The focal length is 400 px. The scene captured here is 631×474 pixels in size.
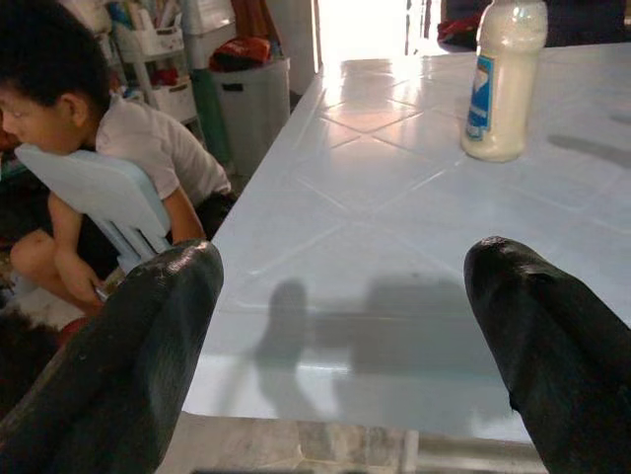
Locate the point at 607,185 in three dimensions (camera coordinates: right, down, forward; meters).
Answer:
(0.217, -0.038, 0.300)

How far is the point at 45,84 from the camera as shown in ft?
2.09

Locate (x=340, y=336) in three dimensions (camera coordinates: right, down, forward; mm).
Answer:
(11, 49, 198)

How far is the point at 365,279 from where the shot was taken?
0.23 meters

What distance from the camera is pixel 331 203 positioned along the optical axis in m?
0.31

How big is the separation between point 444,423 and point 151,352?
0.16 metres

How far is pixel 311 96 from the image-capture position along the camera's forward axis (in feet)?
1.96

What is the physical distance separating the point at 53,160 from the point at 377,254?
2.625 feet

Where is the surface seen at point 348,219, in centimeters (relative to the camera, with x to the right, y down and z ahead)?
(2.1, -1.1, 28.6)

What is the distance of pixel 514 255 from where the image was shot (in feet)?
0.28

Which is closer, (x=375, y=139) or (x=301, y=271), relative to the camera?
(x=301, y=271)

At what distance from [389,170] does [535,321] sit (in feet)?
0.95

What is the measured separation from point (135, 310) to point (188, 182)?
893 mm

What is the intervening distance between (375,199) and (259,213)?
8.8 cm

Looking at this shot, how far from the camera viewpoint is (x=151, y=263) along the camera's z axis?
8.3cm

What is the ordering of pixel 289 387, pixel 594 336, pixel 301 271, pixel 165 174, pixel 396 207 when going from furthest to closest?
pixel 165 174
pixel 396 207
pixel 301 271
pixel 289 387
pixel 594 336

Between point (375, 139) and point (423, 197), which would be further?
point (375, 139)

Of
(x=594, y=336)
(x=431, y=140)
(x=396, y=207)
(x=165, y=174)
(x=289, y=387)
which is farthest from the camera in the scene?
(x=165, y=174)

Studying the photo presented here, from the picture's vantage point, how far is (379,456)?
898mm

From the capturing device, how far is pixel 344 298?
21.9 centimetres

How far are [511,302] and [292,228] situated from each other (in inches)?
8.32

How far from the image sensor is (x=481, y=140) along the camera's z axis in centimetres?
34.5
